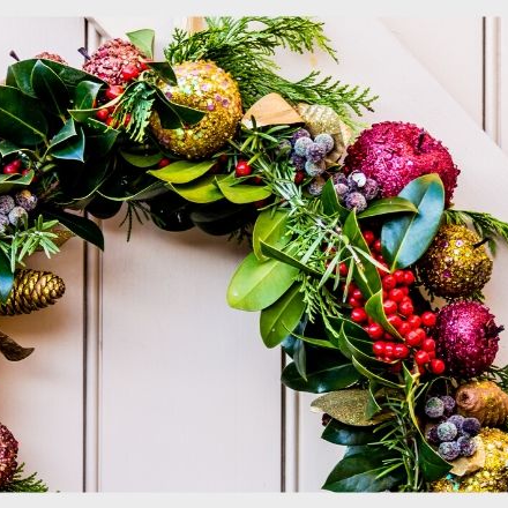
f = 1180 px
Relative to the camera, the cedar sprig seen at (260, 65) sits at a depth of 83.4 cm.
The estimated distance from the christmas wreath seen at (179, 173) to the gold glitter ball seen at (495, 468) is 28.1 cm.
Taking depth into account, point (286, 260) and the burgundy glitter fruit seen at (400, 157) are 10.6 cm apart.
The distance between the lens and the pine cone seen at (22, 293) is 79.4 cm.
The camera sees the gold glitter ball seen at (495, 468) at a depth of 76.0 cm.
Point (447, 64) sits 89.7 cm from the camera.
